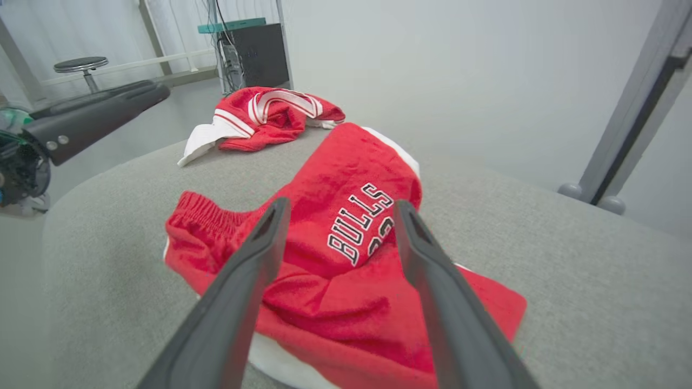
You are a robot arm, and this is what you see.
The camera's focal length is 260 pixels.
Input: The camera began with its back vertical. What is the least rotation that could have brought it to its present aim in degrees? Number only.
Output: 38
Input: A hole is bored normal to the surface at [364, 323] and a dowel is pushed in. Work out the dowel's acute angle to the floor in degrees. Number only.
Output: 55
